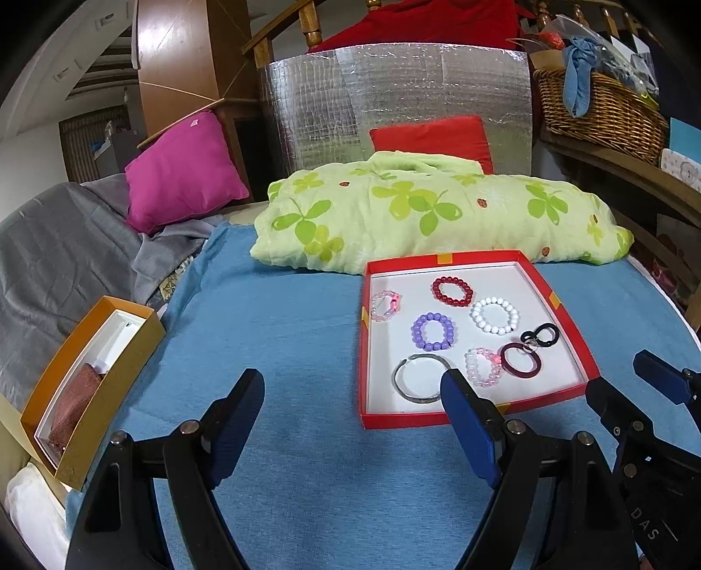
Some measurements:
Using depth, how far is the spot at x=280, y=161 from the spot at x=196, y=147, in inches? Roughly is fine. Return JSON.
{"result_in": 15}
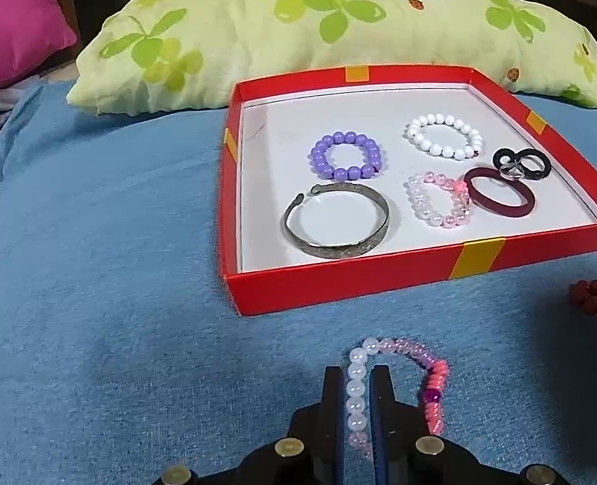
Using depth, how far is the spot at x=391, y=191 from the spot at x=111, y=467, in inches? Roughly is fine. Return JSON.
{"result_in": 9}
